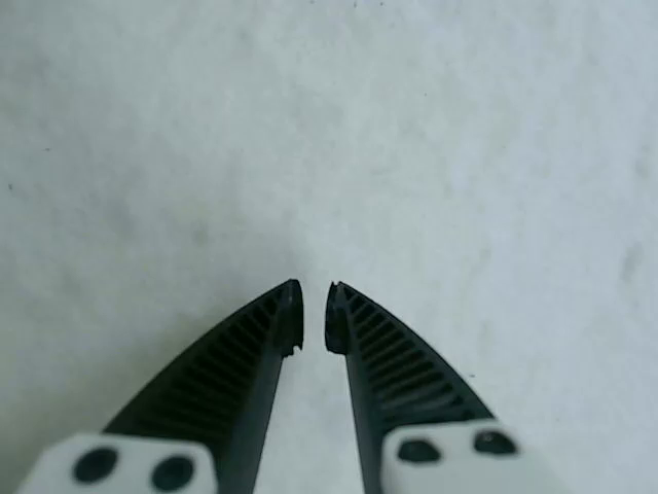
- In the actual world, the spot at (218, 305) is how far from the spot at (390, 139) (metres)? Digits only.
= 0.083
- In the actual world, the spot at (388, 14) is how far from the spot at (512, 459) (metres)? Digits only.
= 0.151
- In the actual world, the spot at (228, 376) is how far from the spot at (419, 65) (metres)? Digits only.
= 0.130
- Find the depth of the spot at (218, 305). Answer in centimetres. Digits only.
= 15.2
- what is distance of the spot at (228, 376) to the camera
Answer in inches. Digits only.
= 3.7
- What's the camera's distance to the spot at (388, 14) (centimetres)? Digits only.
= 16.9
